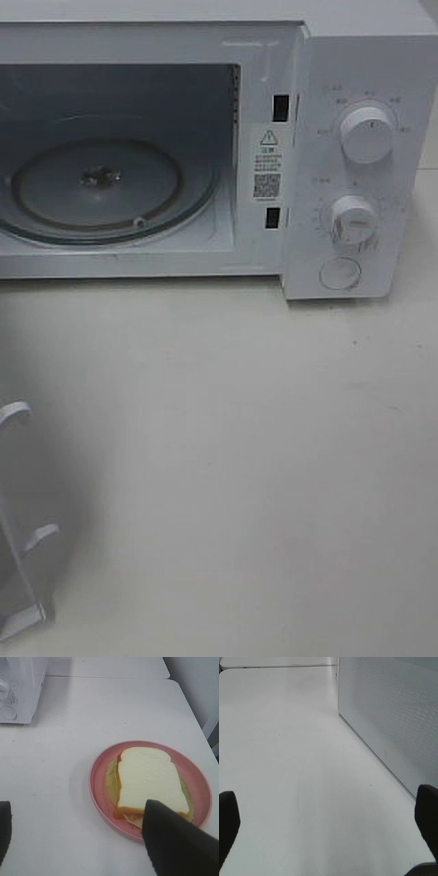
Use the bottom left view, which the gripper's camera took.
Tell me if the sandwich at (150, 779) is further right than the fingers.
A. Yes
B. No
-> A
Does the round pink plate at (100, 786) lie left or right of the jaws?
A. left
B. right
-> B
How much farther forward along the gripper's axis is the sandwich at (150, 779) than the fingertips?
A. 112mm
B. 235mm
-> B
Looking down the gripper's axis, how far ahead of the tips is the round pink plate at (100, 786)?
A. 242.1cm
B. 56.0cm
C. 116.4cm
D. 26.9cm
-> D
